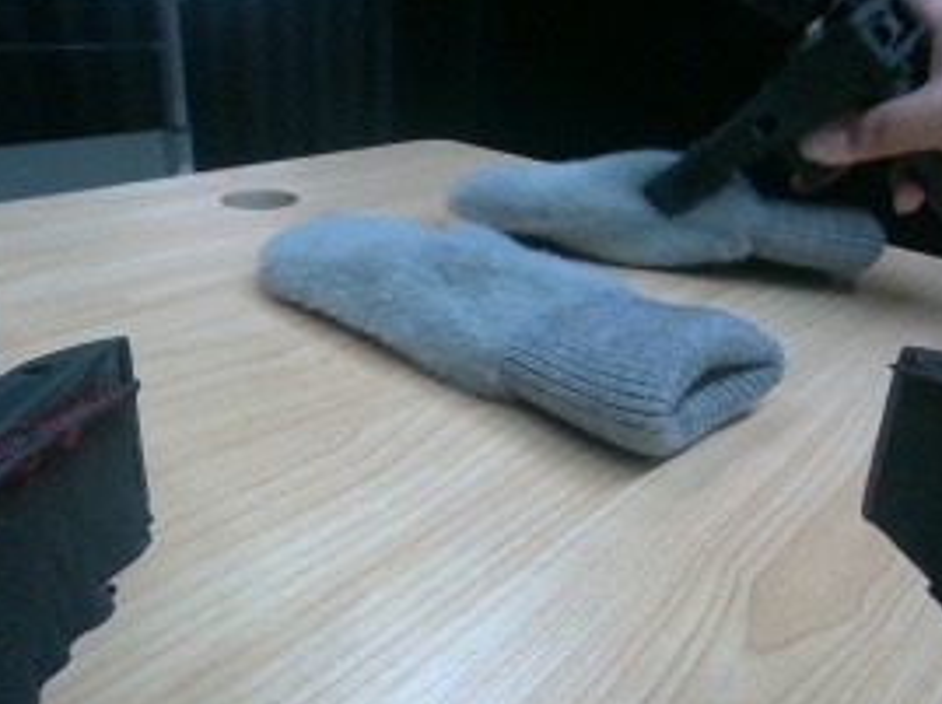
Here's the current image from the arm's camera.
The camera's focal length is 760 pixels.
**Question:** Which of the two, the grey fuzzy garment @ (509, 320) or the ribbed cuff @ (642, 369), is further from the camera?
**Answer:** the grey fuzzy garment

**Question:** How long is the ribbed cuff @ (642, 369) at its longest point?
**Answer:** 8.7 centimeters

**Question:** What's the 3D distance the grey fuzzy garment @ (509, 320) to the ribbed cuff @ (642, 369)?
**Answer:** 6.0 centimeters

